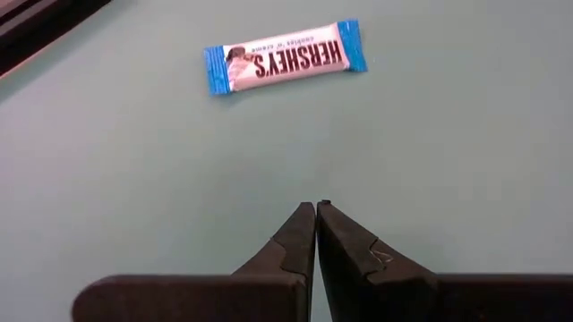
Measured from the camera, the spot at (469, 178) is 5.9 inches away.
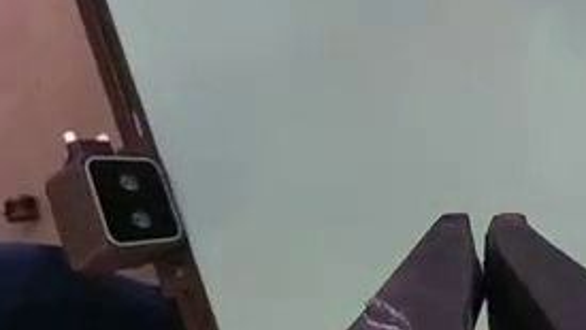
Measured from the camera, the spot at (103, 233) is 12.1 inches away.
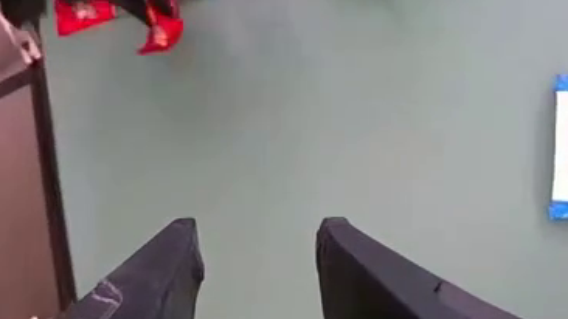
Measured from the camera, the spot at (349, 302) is 3.5 inches away.
